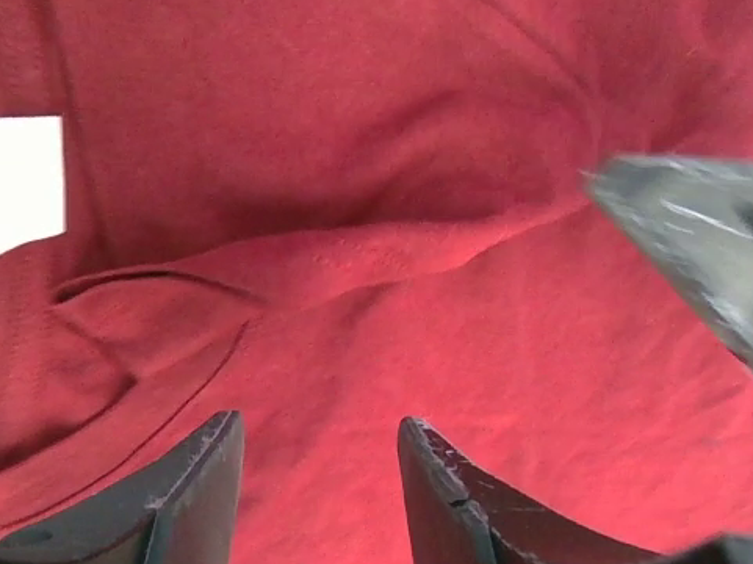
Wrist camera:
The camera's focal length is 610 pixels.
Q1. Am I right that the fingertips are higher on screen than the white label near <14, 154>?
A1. no

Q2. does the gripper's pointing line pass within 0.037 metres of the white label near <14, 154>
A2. no

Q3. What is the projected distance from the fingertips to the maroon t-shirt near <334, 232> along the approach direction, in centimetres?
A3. 7.9

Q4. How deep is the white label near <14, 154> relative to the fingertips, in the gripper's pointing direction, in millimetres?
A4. 55

